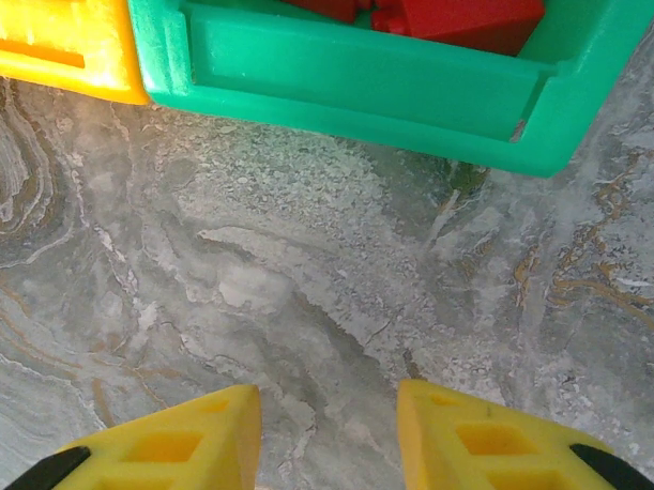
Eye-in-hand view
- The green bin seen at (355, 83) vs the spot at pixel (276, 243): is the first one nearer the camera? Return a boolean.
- true
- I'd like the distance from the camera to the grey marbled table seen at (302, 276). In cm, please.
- Approximately 14.2 cm.
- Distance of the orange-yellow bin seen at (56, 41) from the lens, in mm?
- That's 118 mm.
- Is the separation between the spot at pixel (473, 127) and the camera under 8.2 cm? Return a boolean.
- false
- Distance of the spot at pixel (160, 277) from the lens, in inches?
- The camera is 5.7 in from the spot at pixel (160, 277).
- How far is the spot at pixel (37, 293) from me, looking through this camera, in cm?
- About 14.6 cm from the camera.
